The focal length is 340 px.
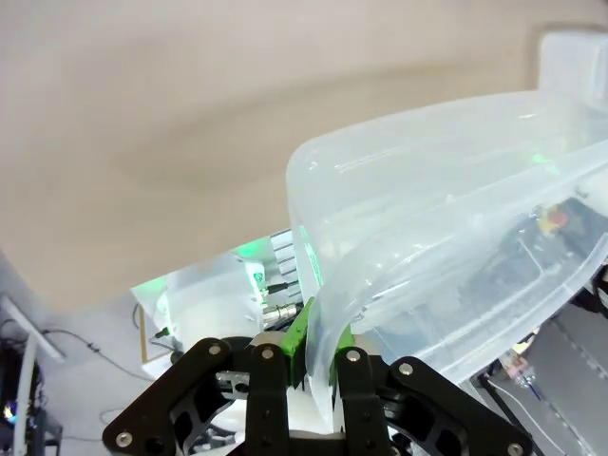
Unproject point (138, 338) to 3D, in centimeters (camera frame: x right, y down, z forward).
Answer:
(-82.7, 52.7, 152.8)

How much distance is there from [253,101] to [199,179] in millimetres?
87

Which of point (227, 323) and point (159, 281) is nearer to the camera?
point (227, 323)

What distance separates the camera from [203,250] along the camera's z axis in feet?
1.16

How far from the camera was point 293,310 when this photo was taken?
0.57m

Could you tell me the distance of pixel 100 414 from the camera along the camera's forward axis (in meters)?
1.78

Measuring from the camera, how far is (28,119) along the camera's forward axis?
21.3cm

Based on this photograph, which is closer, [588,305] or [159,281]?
[159,281]

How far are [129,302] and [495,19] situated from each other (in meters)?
1.59

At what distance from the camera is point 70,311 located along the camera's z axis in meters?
0.33

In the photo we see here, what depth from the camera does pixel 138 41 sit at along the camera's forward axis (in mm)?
220

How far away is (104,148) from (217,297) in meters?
0.26

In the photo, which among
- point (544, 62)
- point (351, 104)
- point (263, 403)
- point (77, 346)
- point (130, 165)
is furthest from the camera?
point (77, 346)

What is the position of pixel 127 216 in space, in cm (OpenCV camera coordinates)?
(-16.9, -1.6, 30.1)

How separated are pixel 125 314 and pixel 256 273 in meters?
1.19

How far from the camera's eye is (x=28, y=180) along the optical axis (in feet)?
0.79

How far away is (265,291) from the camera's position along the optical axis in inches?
21.75

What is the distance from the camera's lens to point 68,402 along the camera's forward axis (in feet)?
5.33

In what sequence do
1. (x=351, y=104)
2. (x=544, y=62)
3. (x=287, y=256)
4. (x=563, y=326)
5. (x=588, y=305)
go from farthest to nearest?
(x=563, y=326), (x=588, y=305), (x=287, y=256), (x=544, y=62), (x=351, y=104)

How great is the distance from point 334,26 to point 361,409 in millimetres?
296

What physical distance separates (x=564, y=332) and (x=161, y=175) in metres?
3.21

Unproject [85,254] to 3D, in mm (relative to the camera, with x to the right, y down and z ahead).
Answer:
(-223, 22, 303)

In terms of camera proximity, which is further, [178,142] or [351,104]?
[351,104]
